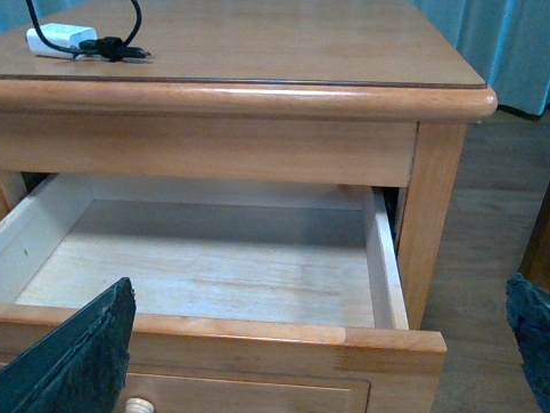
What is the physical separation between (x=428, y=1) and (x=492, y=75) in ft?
1.166

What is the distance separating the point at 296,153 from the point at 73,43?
0.220 metres

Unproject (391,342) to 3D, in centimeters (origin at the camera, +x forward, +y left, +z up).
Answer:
(25.2, -6.4, -7.5)

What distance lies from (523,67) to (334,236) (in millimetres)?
1356

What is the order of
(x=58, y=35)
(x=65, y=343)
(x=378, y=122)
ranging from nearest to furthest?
1. (x=65, y=343)
2. (x=378, y=122)
3. (x=58, y=35)

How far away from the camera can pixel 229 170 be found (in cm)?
38.3

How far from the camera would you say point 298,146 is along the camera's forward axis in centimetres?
36.3

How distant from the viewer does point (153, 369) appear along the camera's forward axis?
283 mm

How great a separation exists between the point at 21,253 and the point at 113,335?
0.410 metres

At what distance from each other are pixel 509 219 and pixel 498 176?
22.2 centimetres

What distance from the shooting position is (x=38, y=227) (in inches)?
18.13

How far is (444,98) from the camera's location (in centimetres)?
32.3

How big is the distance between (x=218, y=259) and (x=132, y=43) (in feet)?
0.772

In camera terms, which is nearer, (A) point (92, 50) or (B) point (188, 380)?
(B) point (188, 380)

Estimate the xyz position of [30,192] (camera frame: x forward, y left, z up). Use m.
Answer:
(0.460, 0.250, 0.015)

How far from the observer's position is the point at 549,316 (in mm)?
87

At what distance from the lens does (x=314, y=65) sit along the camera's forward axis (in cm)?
37.3

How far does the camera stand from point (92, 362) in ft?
0.264

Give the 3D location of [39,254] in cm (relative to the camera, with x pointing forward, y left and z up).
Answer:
(46.7, 24.2, -5.0)

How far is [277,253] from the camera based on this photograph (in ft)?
1.580

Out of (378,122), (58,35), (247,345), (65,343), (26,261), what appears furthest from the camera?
(26,261)

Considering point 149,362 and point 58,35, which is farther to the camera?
point 58,35

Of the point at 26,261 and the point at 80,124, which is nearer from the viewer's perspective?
the point at 80,124
